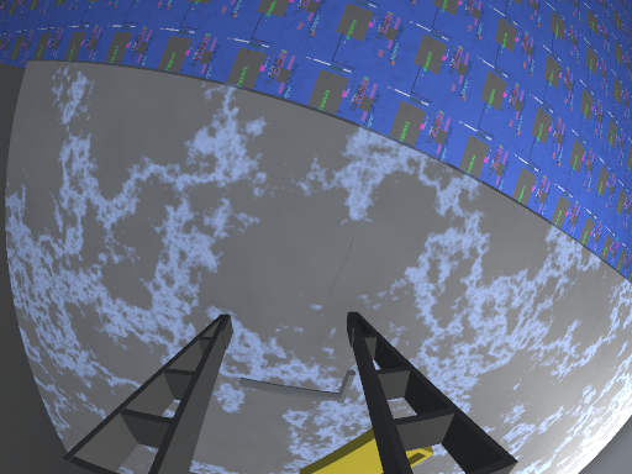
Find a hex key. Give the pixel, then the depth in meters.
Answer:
(301, 390), 0.176 meters

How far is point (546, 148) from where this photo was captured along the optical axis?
2.699 ft

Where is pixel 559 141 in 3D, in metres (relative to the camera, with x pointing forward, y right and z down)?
(0.813, 0.976, -0.383)

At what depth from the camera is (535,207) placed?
0.885 m

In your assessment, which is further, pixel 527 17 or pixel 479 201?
pixel 527 17

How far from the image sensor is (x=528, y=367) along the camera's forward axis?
189mm

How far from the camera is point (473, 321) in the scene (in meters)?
0.170

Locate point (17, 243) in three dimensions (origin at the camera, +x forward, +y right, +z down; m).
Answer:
(0.147, -0.249, 0.006)

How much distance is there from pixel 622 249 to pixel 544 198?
0.874 m

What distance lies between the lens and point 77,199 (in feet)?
0.462

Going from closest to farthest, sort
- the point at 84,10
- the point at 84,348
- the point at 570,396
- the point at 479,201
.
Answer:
the point at 479,201, the point at 84,348, the point at 570,396, the point at 84,10

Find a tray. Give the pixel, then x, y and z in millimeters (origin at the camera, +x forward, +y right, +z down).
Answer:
(362, 461), at (207, 43, 207)

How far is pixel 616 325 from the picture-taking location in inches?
7.43

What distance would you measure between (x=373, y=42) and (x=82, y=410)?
41.14 inches

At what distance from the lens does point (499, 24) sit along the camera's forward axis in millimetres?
695

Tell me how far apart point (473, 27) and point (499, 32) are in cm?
11.9

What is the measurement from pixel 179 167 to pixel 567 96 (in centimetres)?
138.1

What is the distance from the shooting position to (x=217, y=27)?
2.308 feet

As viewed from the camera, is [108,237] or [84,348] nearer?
[108,237]
